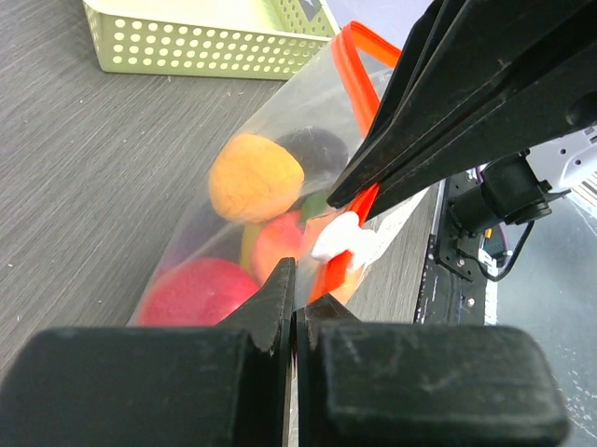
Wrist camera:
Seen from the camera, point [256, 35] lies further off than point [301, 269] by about 27.8cm.
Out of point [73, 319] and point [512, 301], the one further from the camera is point [512, 301].
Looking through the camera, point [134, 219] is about 33.9cm away.
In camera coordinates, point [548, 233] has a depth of 66.3cm.
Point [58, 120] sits 34.5cm from the camera.
